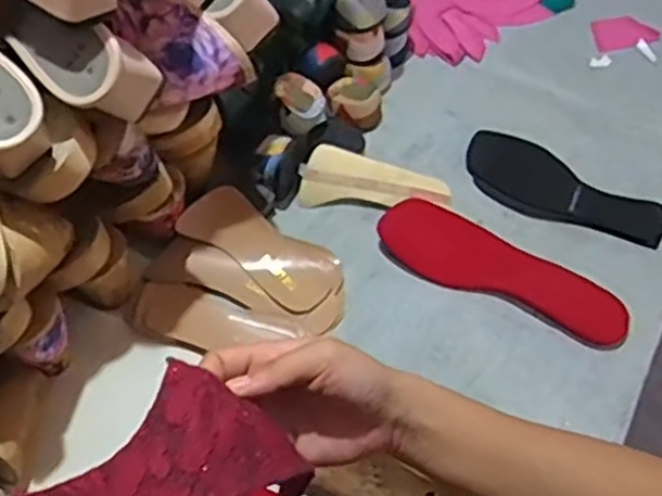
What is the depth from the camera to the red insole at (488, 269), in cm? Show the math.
Edges: (381, 217), (625, 339)
True size parallel to the image plane: about 26.0 cm
Size in the image = sqrt((625 - 381)^2 + (339 - 217)^2) = 273 px
Focal length: about 780 px
Depth = focal length * true size / size in the image = 780 * 26.0 / 273 = 74.3 cm
